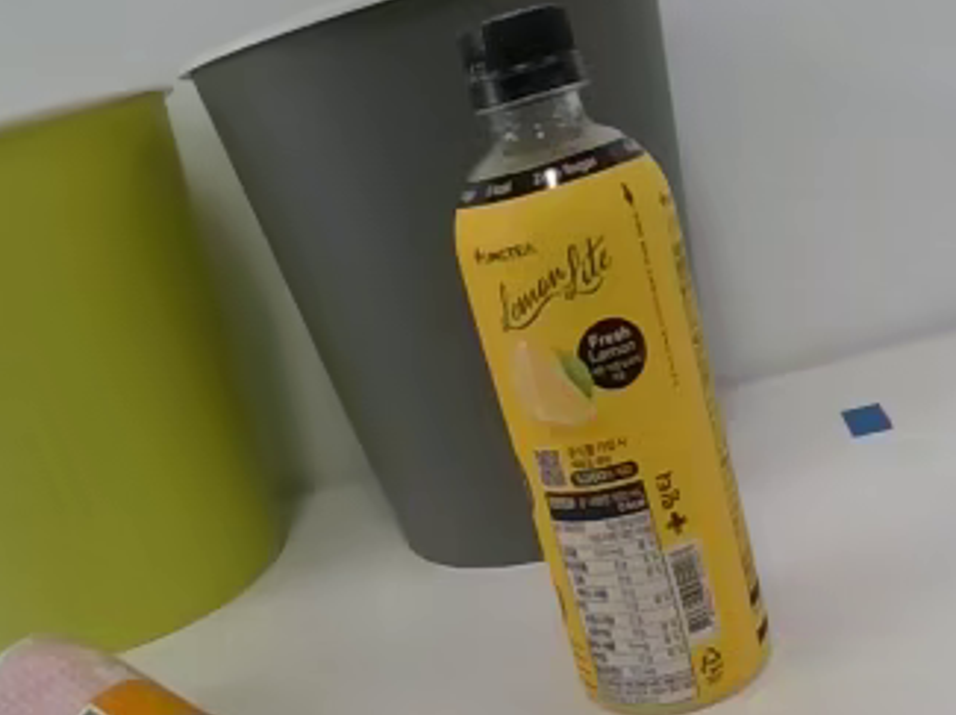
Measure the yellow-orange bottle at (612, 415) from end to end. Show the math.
True span: about 20.5 cm
Endpoints: (511, 12), (685, 706)
Span in the image = sqrt((685 - 511)^2 + (706 - 12)^2) = 715 px
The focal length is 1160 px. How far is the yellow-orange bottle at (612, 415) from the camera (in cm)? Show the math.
Distance from the camera = focal length * true span / span in the image = 1160 * 20.5 / 715 = 33.3 cm
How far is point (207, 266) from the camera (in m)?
0.57
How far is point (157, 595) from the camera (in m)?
0.54
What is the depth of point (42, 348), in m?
0.49
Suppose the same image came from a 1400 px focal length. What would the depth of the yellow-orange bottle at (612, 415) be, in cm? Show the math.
Distance from the camera = focal length * true span / span in the image = 1400 * 20.5 / 715 = 40.1 cm
